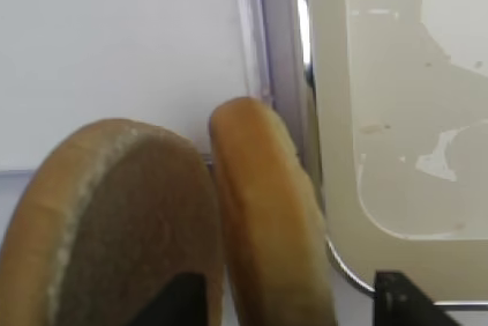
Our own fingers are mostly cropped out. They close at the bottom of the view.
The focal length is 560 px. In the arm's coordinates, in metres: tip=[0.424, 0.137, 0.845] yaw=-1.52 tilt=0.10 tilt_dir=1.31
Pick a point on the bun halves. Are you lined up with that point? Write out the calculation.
Bun halves: at (273, 279)
Where the gripper would land: (291, 312)
Offset right in the image ~ -0.003 m
Offset up in the image ~ 0.013 m
Image right, in the arm's axes = (cos(yaw), sin(yaw)) = (cos(-1.52), sin(-1.52)) = (0.051, -0.999)
Image up, in the arm's axes = (-sin(yaw), cos(yaw)) = (0.999, 0.051)
Move = offset right * image right + offset up * image up = -0.003 * (0.051, -0.999) + 0.013 * (0.999, 0.051) = (0.013, 0.004) m
New position = tip + move = (0.424, 0.137) + (0.013, 0.004) = (0.437, 0.141) m
Distance to move = sqrt(0.013**2 + 0.004**2) = 0.014 m
Lined up (within 0.02 m)? 0.014 < 0.02, so yes
